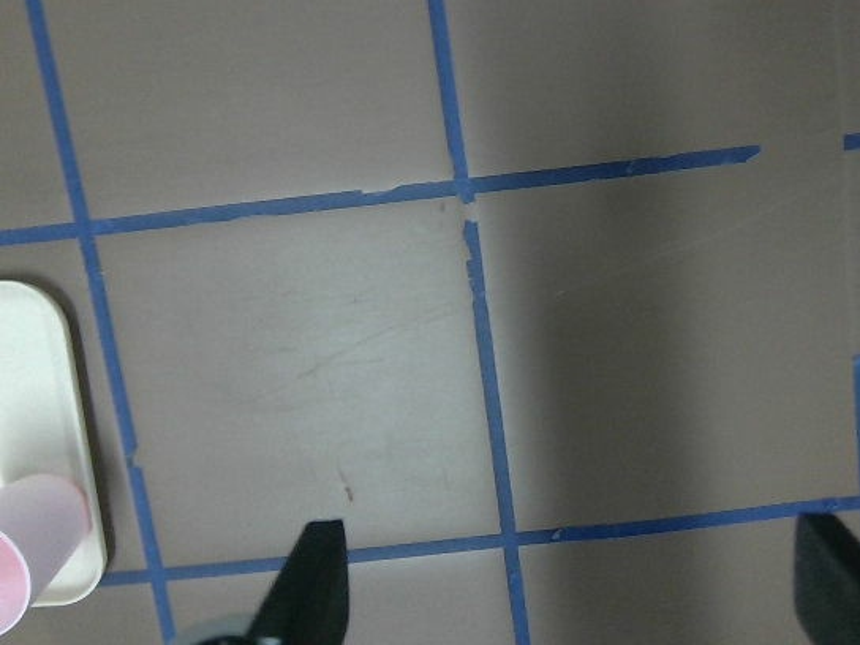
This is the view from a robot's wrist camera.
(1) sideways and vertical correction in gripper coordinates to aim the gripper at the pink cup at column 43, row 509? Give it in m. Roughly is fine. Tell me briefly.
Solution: The gripper should go 0.30 metres left and 0.12 metres down.
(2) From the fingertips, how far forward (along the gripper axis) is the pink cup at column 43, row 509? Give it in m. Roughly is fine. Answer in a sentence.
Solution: Depth-wise, along the approach, the pink cup at column 43, row 509 lies in front of the fingers by 0.27 metres.
